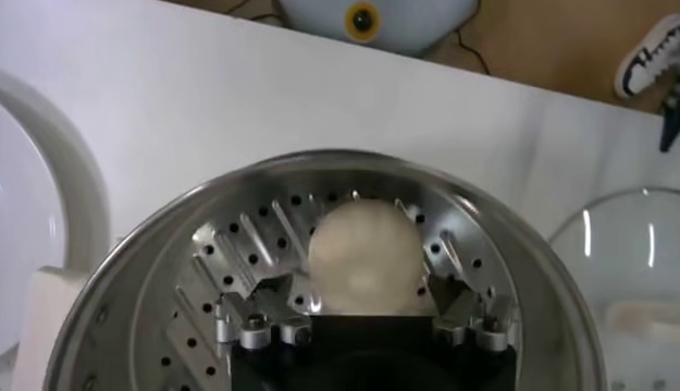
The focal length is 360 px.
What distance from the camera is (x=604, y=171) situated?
0.410m

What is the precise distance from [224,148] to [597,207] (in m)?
0.432

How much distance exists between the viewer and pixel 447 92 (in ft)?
1.273

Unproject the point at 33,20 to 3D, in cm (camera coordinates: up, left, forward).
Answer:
(16.8, 29.5, 34.6)

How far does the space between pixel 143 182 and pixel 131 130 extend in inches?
2.14

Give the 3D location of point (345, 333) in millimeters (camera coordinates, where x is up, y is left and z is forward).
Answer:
(-59, -2, 153)

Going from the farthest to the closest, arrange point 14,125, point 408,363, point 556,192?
point 556,192
point 14,125
point 408,363

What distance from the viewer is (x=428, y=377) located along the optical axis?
0.408ft

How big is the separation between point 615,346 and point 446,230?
1.188 ft

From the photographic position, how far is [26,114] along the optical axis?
14.06 inches

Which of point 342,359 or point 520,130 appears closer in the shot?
point 342,359

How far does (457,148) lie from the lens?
38.8 cm

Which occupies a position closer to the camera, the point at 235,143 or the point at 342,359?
the point at 342,359

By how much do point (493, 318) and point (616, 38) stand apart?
140.7 cm

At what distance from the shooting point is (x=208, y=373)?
0.263 metres

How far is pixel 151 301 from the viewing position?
23.8 centimetres

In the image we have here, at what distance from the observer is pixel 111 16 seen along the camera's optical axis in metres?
0.350
